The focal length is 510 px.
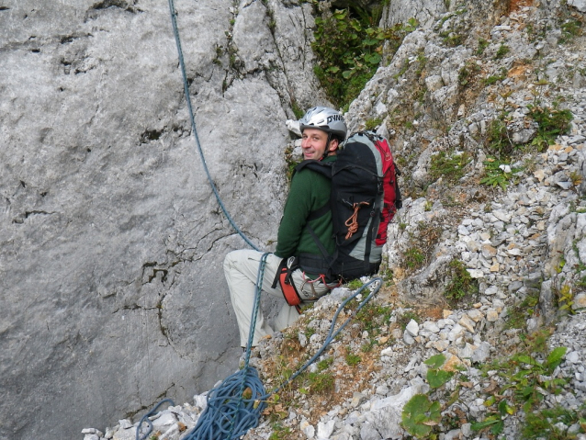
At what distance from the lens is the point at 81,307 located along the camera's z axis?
21.0 ft

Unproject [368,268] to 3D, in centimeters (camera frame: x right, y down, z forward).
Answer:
(84, 54, 570)

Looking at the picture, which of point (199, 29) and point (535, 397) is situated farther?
point (199, 29)

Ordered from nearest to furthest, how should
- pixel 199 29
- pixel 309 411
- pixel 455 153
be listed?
pixel 309 411 → pixel 455 153 → pixel 199 29

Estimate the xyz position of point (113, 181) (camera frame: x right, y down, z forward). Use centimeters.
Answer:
(-233, -50, 664)

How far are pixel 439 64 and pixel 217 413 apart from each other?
16.8 ft

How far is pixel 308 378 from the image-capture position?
488 cm

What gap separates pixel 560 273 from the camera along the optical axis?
3.92 m

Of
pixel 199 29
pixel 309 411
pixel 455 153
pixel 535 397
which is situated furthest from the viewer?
pixel 199 29

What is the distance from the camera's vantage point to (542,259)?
4387mm

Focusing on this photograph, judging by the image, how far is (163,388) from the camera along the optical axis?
6.82 meters

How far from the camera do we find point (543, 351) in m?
3.51

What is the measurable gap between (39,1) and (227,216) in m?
3.58

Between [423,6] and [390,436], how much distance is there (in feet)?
21.2

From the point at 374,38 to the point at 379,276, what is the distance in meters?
4.56

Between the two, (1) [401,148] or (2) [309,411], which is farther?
(1) [401,148]

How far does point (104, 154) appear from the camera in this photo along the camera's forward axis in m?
6.60

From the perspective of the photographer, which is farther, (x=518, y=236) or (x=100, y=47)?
(x=100, y=47)

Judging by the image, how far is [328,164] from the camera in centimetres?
552

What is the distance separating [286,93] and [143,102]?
2.23 meters

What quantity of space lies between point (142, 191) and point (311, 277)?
8.64 feet

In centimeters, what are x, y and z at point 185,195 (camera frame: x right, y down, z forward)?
(-146, -34, 701)

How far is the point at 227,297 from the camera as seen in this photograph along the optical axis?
712cm
